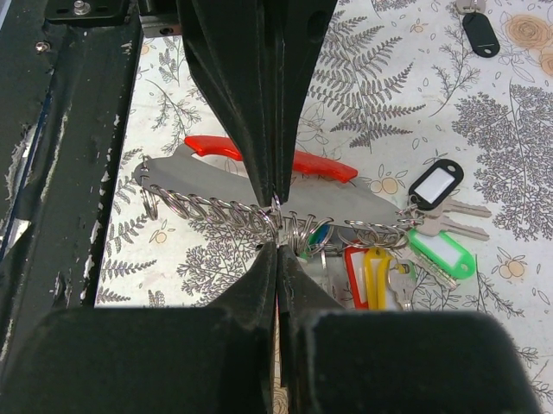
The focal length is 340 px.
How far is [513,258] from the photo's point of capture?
0.704ft

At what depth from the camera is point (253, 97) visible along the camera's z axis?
0.122 meters

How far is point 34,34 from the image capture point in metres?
0.294

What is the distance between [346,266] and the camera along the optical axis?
0.211 meters

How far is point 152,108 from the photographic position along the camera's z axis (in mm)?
266

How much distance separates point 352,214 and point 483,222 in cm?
10.5

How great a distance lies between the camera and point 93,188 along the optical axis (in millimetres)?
241

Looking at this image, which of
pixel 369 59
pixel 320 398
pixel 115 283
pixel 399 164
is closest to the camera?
pixel 320 398

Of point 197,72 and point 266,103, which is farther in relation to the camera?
point 197,72

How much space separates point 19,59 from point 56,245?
17.8 centimetres

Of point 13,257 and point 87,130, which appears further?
point 87,130

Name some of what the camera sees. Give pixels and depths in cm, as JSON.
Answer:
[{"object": "black tag", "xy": [479, 29], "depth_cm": 28.4}, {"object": "blue tag", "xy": [320, 237], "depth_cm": 18.0}, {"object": "flat grey strap", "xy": [217, 185], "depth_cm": 17.5}]

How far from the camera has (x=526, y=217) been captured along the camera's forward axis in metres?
0.224

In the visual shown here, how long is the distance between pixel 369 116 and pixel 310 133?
0.155 feet

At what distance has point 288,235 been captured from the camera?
0.167 meters

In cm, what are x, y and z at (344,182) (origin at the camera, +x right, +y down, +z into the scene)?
(4.0, -1.8, 21.0)

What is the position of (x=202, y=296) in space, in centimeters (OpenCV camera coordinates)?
(-4.8, 5.4, 21.2)
